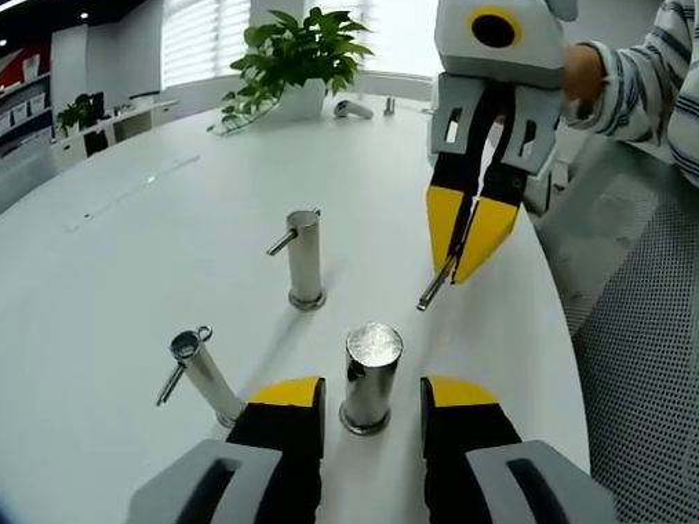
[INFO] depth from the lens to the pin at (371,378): 10 centimetres
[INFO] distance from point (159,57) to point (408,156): 433 centimetres
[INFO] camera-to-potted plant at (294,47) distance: 63 centimetres
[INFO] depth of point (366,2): 173 centimetres
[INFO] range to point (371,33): 188 centimetres
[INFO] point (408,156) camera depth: 51 centimetres
